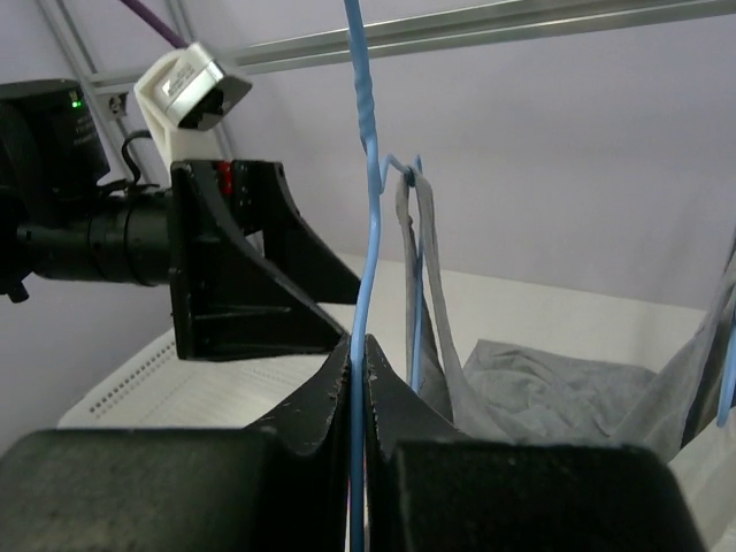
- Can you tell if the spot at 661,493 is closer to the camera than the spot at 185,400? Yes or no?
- Yes.
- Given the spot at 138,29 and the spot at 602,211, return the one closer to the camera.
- The spot at 602,211.
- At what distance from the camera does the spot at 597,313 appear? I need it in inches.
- 30.1 inches.
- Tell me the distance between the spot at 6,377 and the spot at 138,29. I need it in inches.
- 26.4 inches.
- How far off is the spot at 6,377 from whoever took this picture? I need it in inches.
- 30.3 inches.
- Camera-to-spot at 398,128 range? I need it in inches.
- 32.5 inches.
